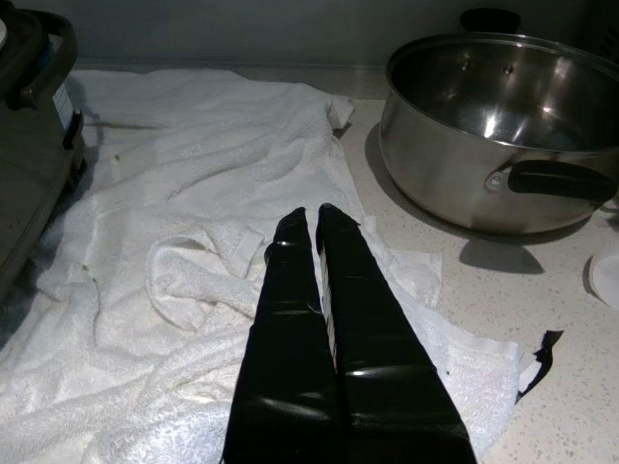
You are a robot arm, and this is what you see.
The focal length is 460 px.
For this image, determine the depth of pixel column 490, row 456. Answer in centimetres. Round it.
30 cm from the camera.
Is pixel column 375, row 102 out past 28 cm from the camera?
Yep.
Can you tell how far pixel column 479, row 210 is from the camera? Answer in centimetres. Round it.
Around 42 cm.
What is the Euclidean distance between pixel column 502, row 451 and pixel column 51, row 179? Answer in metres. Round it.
roughly 0.42 m
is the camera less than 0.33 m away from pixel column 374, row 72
Nope.
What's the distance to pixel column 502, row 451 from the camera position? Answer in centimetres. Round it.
It's about 31 cm away.
